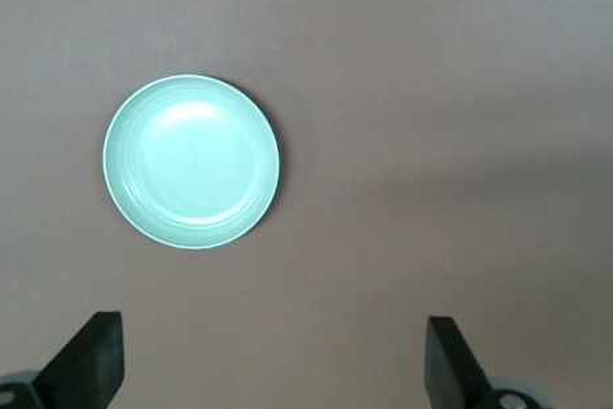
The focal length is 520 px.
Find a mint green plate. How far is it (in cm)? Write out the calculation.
Position in the image: (190, 148)
Opposite edges: (128, 98), (254, 225)
Size in the image = sqrt((254 - 128)**2 + (225 - 98)**2) = 179 px
Real size ~ 20.1 cm
Distance = focal length * real size / size in the image = 520 * 20.1 / 179 = 58.4 cm
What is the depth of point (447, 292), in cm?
62.6
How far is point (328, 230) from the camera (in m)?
0.615
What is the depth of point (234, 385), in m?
0.647
